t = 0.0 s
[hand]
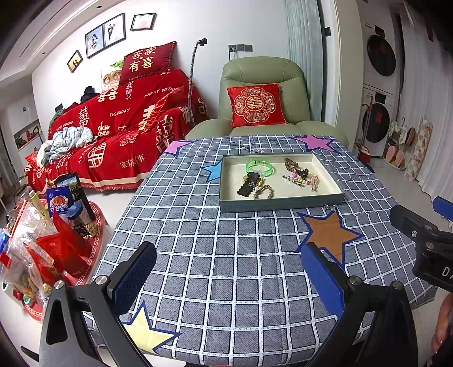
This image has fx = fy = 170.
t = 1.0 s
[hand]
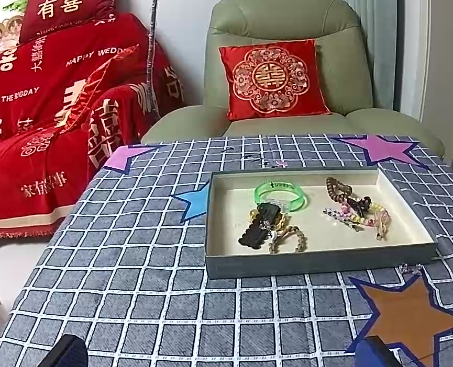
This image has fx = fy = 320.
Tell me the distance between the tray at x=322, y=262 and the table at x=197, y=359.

A string stretched from the tray at x=322, y=262 to the table at x=197, y=359 would measure 6.9 inches.

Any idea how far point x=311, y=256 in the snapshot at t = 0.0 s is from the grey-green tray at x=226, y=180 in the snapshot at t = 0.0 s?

A string stretched from point x=311, y=256 in the snapshot at t = 0.0 s to the grey-green tray at x=226, y=180 in the snapshot at t = 0.0 s would measure 15.1 inches.

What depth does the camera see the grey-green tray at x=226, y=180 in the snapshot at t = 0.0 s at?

The z-distance from the camera to the grey-green tray at x=226, y=180 in the snapshot at t = 0.0 s is 18.2 inches.

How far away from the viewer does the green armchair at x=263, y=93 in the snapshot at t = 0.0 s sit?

The distance between the lens and the green armchair at x=263, y=93 in the snapshot at t = 0.0 s is 45.7 inches.

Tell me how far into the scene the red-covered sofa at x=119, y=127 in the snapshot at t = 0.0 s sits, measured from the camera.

The distance from the camera to the red-covered sofa at x=119, y=127 in the snapshot at t = 0.0 s comes out to 60.6 inches.

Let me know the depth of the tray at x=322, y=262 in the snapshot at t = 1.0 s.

The tray at x=322, y=262 in the snapshot at t = 1.0 s has a depth from the camera of 13.6 inches.

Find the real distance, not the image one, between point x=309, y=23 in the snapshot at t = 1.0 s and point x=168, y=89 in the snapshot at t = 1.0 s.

Straight-line distance, point x=309, y=23 in the snapshot at t = 1.0 s to point x=168, y=89 in the snapshot at t = 1.0 s: 32.4 inches.

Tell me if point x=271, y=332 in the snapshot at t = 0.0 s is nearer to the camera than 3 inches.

no

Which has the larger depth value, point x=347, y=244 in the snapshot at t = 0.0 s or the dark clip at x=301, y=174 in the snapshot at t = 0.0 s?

Of point x=347, y=244 in the snapshot at t = 0.0 s and the dark clip at x=301, y=174 in the snapshot at t = 0.0 s, the one sitting further away is the dark clip at x=301, y=174 in the snapshot at t = 0.0 s.

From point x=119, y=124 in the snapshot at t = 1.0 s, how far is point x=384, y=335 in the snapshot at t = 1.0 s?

The actual distance between point x=119, y=124 in the snapshot at t = 1.0 s and point x=384, y=335 in the snapshot at t = 1.0 s is close to 42.9 inches.

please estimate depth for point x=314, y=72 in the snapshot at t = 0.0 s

Point x=314, y=72 in the snapshot at t = 0.0 s lies at roughly 42.9 inches from the camera.

